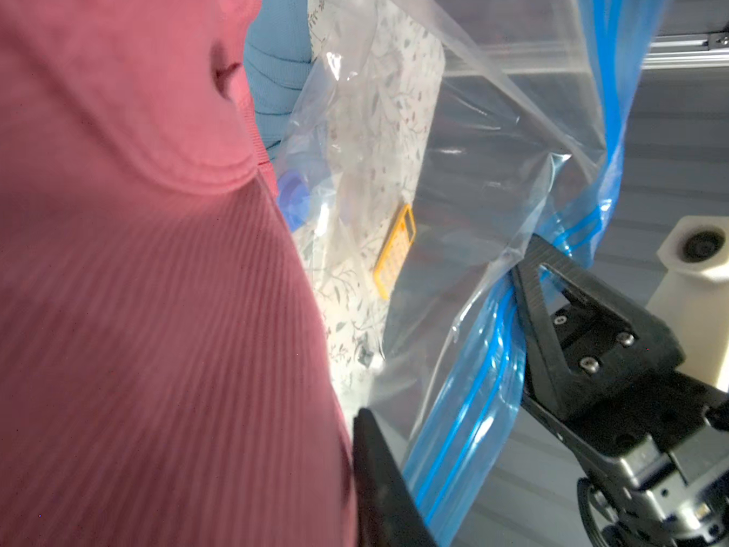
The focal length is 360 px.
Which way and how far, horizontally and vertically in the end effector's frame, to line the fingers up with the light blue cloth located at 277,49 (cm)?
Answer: left: 3.6 centimetres; up: 7.3 centimetres
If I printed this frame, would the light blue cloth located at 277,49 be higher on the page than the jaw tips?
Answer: yes
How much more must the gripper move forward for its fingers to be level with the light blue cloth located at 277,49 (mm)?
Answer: 255 millimetres
